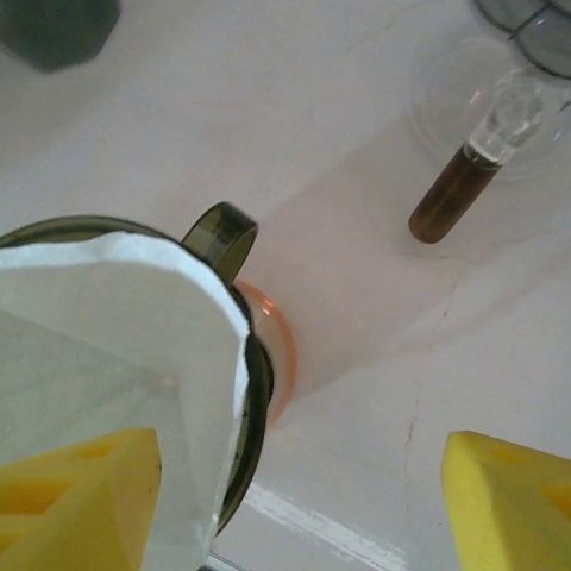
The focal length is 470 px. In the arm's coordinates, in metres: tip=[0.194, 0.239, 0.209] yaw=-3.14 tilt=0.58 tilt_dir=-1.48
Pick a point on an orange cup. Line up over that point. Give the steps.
Orange cup: at (282, 350)
Going straight down, the gripper lands at: (318, 374)
Error right in the image ≈ -0.023 m
Error up in the image ≈ 0.015 m
Image right, in the arm's axes = (cos(yaw), sin(yaw)) = (cos(-3.14), sin(-3.14)) = (-1.000, -0.002)
Image up, in the arm's axes = (-sin(yaw), cos(yaw)) = (0.002, -1.000)
Move = error right × image right + error up × image up = -0.023 × (-1.000, -0.002) + 0.015 × (0.002, -1.000) = (0.023, -0.015) m
Target = tip + move = (0.194, 0.239) + (0.023, -0.015) = (0.217, 0.224) m
Length of the move = √(0.023² + (-0.015)²) = 0.027 m
Lined up before the move (within 0.02 m)? 0.027 ≥ 0.02, so no
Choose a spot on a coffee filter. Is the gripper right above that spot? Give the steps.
Coffee filter: at (61, 345)
Going straight down, the gripper lands at: (318, 374)
Error right in the image ≈ -0.088 m
Error up in the image ≈ 0.019 m
Image right, in the arm's axes = (cos(yaw), sin(yaw)) = (cos(-3.14), sin(-3.14)) = (-1.000, -0.002)
Image up, in the arm's axes = (-sin(yaw), cos(yaw)) = (0.002, -1.000)
Move = error right × image right + error up × image up = -0.088 × (-1.000, -0.002) + 0.019 × (0.002, -1.000) = (0.088, -0.019) m
Target = tip + move = (0.194, 0.239) + (0.088, -0.019) = (0.282, 0.220) m
Length of the move = √(0.088² + (-0.019)²) = 0.090 m
Lined up (within 0.02 m)? 0.090 ≥ 0.02, so no
